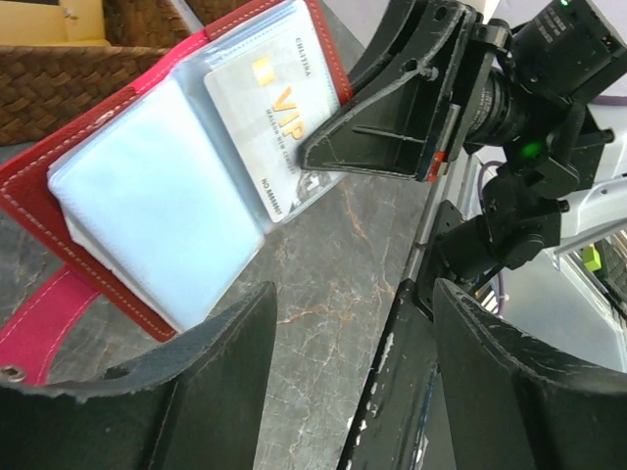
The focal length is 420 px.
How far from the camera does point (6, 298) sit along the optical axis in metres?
0.236

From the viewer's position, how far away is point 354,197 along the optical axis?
0.456m

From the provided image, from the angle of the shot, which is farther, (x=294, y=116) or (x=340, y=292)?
(x=340, y=292)

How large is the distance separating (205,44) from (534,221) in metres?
0.337

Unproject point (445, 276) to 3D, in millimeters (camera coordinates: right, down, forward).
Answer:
(151, 48, 471)

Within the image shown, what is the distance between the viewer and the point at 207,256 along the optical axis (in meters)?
0.199

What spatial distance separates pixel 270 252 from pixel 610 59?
0.278 metres

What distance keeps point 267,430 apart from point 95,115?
21.8 centimetres

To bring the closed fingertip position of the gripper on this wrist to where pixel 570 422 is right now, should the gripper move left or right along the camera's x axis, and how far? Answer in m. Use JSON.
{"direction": "right", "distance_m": 0.017}

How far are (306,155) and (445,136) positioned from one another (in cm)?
8.8

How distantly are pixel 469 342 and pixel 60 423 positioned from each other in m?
0.078

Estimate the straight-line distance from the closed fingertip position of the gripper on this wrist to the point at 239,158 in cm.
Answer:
8.1

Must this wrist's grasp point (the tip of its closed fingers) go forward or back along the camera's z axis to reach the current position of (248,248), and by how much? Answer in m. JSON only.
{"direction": "forward", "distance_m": 0.070}

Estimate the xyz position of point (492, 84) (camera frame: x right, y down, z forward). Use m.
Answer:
(0.117, -0.099, 0.266)

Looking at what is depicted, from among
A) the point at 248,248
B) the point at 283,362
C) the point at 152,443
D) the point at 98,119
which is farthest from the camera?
the point at 283,362

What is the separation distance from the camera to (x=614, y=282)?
85.4 cm

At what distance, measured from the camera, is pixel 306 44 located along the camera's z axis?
18.0 centimetres

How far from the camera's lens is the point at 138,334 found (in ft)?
0.866

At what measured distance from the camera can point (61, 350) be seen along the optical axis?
0.238 meters

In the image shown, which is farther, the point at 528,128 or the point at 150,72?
the point at 528,128

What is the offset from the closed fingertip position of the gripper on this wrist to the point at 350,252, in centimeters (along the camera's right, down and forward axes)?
(2.2, -0.2, 26.3)

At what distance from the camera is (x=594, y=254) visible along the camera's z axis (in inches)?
32.74

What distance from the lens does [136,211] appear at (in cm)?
16.7

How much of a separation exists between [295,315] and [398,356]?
0.114 metres

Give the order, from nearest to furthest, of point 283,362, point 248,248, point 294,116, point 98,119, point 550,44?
point 98,119, point 294,116, point 248,248, point 550,44, point 283,362

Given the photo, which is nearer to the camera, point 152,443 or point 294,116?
point 152,443

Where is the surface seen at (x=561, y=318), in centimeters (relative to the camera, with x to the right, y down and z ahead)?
(39.9, 13.5, 63.8)
